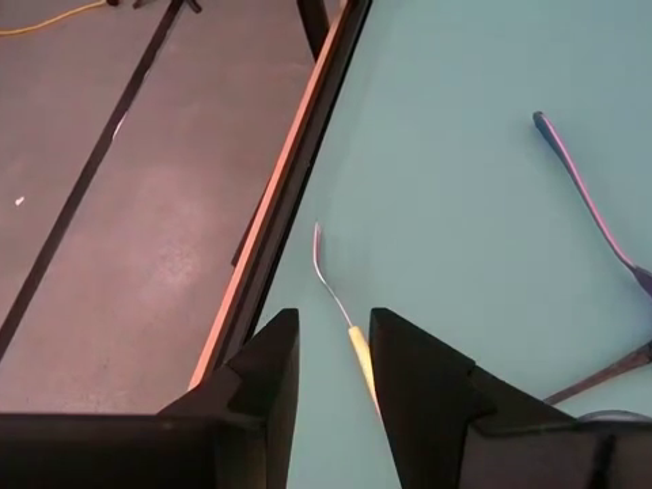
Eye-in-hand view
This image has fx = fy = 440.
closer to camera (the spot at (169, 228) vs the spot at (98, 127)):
the spot at (169, 228)
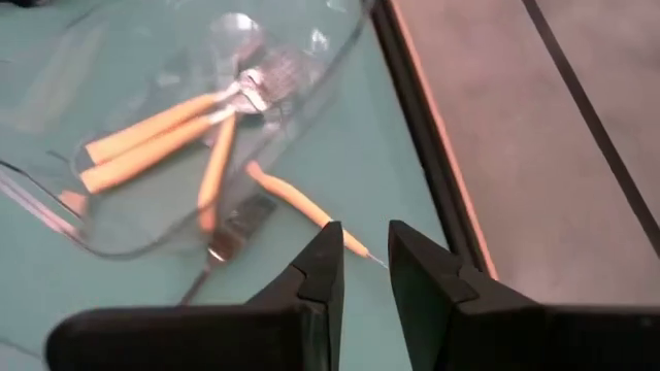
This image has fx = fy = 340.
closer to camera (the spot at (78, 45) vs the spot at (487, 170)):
the spot at (78, 45)
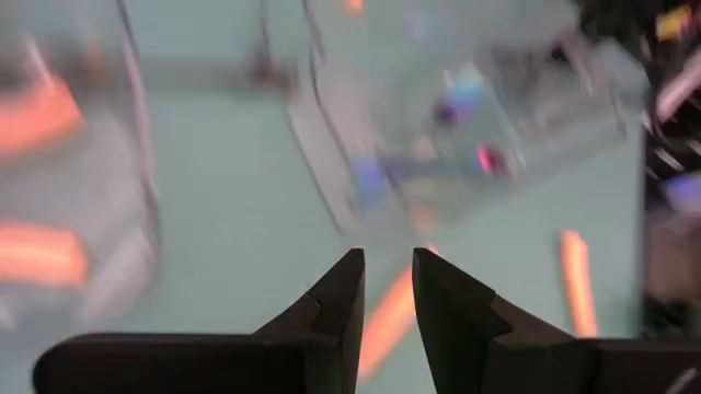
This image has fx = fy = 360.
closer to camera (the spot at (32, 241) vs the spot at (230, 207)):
the spot at (32, 241)
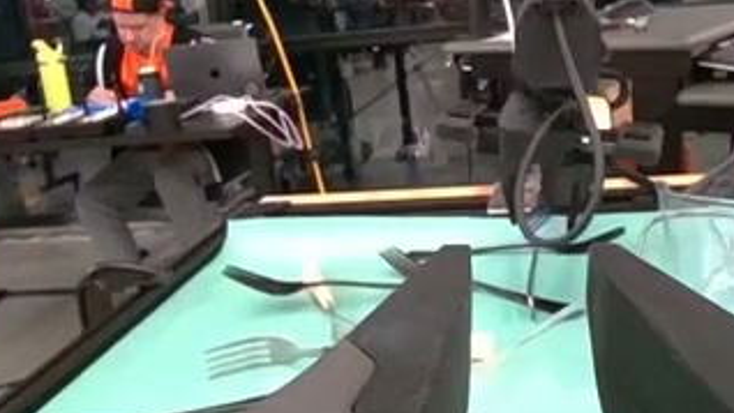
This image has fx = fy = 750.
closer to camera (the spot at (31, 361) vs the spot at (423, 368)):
the spot at (423, 368)
